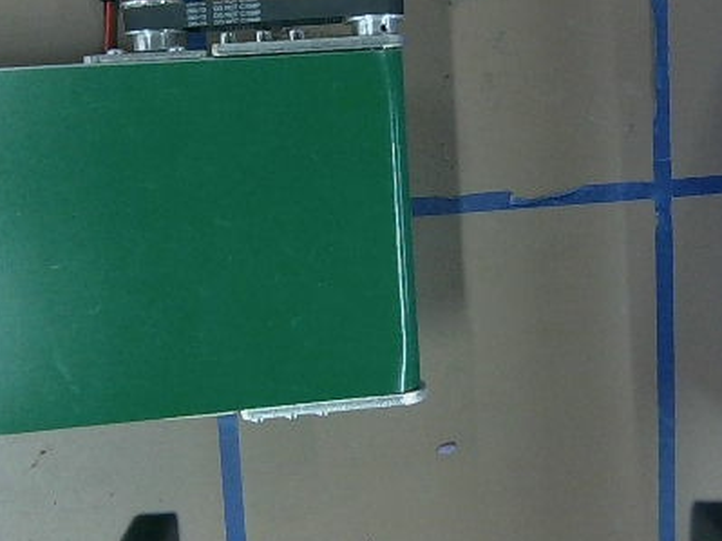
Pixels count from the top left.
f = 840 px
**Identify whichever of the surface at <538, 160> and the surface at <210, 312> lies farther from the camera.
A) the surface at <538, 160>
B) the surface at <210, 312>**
A)

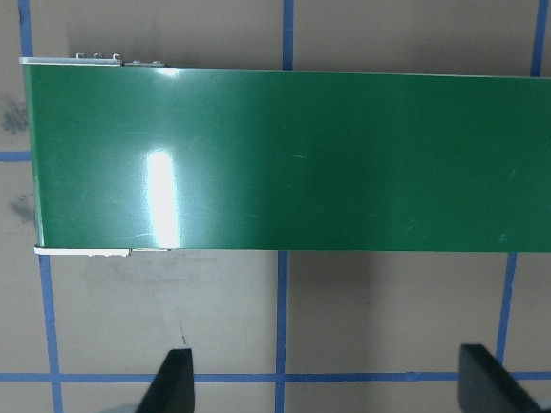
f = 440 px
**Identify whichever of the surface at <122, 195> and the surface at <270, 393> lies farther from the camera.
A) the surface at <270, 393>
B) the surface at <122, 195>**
A)

